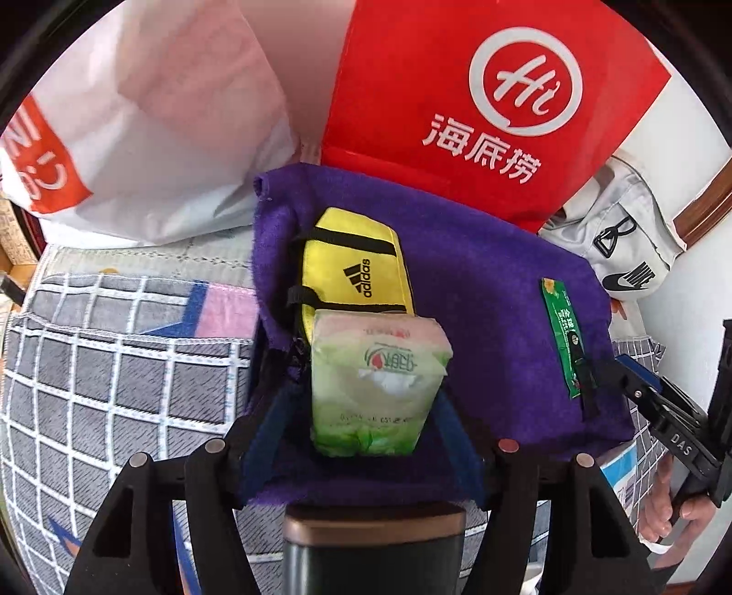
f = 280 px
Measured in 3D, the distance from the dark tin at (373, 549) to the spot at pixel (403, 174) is 22.8 cm.
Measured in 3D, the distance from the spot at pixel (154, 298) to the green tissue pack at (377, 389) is 15.4 cm.
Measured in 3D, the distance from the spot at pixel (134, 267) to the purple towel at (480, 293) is 26.8 cm.
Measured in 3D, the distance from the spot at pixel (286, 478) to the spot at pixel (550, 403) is 21.6 cm.
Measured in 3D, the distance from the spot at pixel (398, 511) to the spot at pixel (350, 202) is 19.1 cm.
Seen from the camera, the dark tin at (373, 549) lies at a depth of 8.1 cm.
